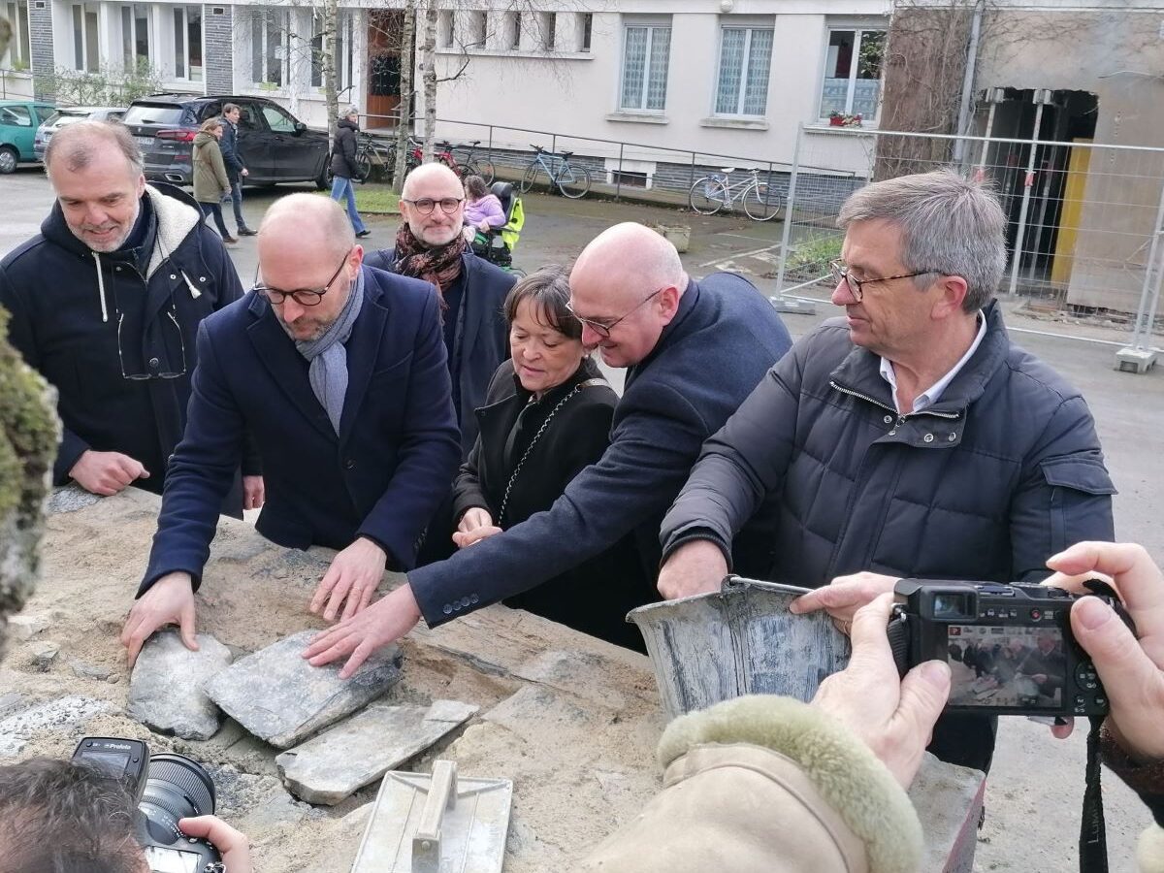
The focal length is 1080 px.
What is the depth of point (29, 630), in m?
2.713
